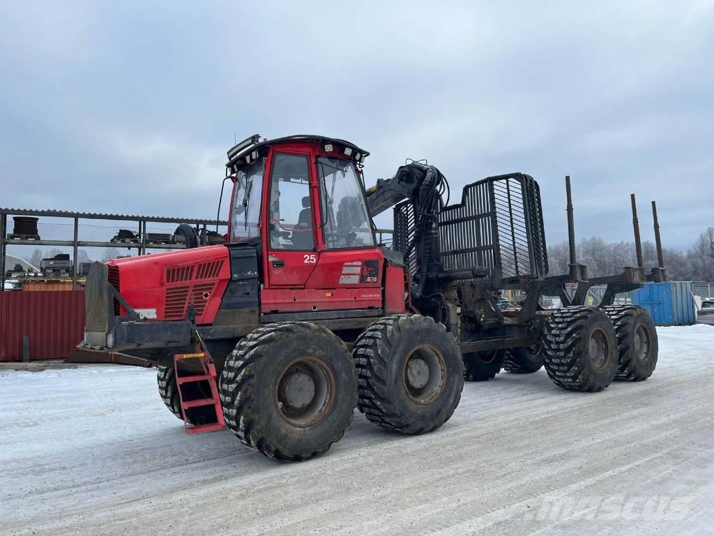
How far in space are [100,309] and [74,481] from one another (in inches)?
61.1

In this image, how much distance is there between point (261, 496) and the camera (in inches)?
175

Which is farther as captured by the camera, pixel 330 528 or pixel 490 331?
pixel 490 331

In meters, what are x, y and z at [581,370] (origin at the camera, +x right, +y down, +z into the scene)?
(3.43, 1.57, 8.58)

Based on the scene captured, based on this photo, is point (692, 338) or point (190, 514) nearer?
point (190, 514)

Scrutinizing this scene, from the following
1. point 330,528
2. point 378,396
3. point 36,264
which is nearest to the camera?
point 330,528

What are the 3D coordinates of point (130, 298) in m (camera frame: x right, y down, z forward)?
(-2.20, 0.29, 5.45)

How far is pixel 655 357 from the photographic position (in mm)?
10117

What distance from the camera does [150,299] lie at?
550 cm

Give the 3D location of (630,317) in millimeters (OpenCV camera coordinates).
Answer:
(4798, 862, 9852)

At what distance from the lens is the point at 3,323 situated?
47.4 feet

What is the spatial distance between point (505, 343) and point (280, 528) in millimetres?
6302

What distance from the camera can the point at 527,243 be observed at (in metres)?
9.62

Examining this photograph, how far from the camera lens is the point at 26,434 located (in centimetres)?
683

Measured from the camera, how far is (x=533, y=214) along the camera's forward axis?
32.3ft

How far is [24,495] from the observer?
4.62 meters

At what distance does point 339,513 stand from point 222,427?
1.54 metres

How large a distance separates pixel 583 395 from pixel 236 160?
20.4ft

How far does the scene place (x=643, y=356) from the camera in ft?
33.0

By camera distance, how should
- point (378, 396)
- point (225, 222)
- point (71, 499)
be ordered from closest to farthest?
1. point (71, 499)
2. point (378, 396)
3. point (225, 222)

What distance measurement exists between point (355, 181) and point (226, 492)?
3.82m

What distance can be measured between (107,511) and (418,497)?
92.6 inches

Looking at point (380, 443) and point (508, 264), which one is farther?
point (508, 264)
